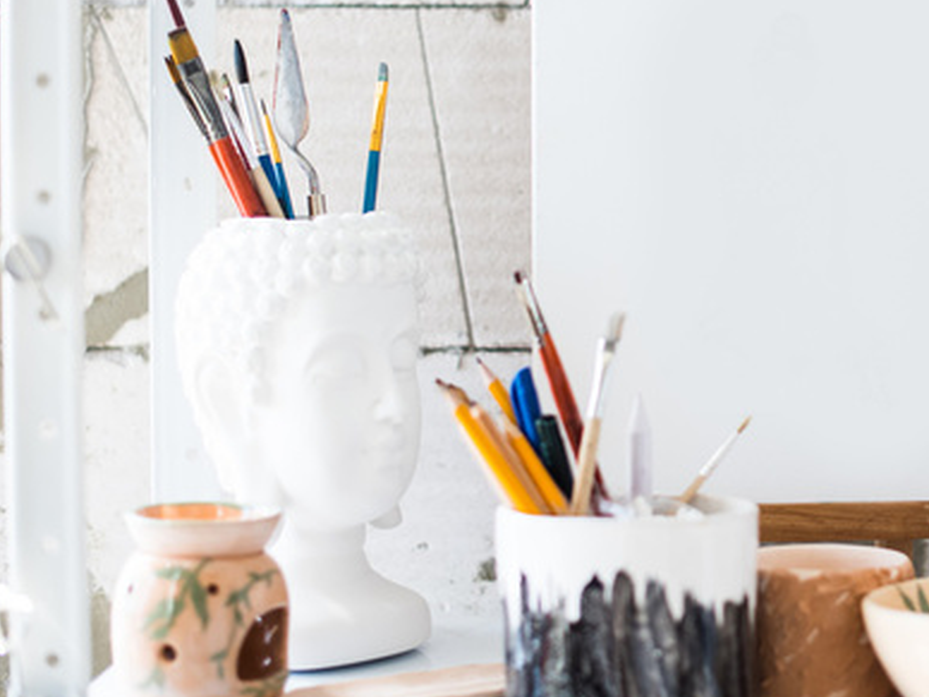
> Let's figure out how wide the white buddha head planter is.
Approximately 4.3 inches
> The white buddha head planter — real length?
Approximately 8.7 inches
